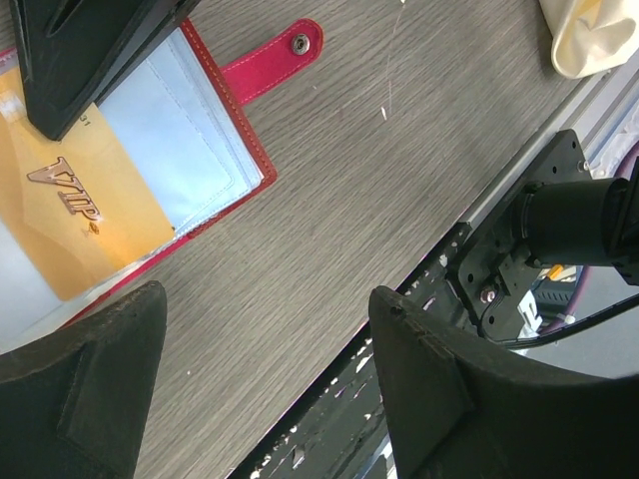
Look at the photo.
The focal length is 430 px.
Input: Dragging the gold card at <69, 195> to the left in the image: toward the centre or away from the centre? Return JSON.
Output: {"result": "away from the centre"}
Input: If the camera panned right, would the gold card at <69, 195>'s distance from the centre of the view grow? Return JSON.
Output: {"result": "yes"}
